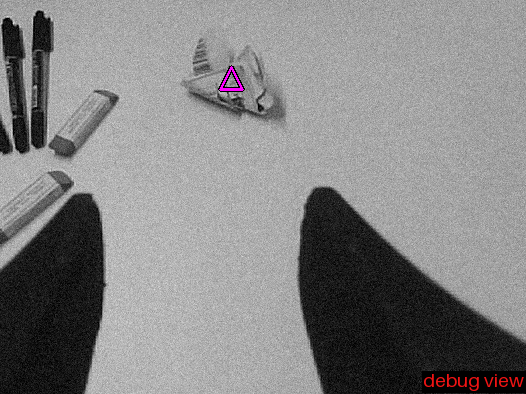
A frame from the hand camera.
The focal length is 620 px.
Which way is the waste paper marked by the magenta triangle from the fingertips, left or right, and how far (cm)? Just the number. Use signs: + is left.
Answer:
-2.5
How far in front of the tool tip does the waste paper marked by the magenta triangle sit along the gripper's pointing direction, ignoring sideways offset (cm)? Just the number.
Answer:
30.6
